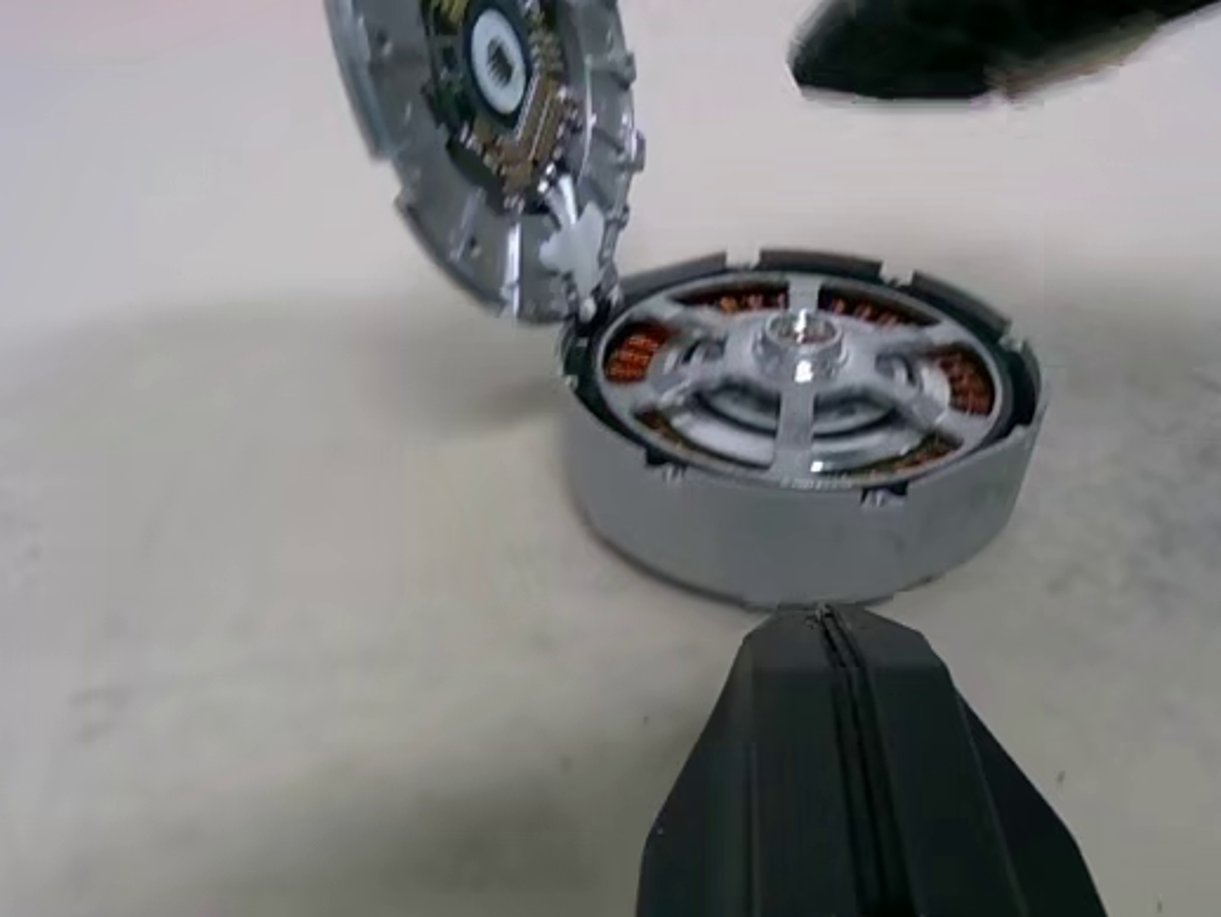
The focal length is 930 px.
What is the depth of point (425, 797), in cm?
13.2
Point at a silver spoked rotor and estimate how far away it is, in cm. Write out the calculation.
Location: (786, 378)
Edge pixels: (597, 379), (1007, 379)
Size in pixels = 1007 - 597 = 410 px
Actual size: about 7.9 cm
Depth = focal length * actual size / size in pixels = 930 * 7.9 / 410 = 17.9 cm
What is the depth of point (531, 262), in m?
0.169
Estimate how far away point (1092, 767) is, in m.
0.141
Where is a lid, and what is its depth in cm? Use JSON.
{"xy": [493, 93], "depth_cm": 16.4}
